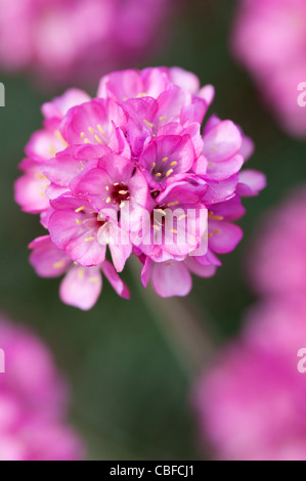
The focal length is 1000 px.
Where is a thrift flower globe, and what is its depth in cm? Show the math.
Pixel: (134, 184)
Edges: (30, 260), (230, 121)
Size in the image = √((230 − 30)² + (260 − 121)²) = 244 px
Real size ≈ 2.1 cm
Depth = focal length × real size ÷ size in the image = 1000 × 2.1 ÷ 244 = 8.6 cm
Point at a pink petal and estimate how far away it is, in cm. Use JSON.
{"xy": [81, 287], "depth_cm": 9.3}
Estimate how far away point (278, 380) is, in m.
0.120
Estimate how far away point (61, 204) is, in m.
0.085
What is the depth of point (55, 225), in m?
0.086
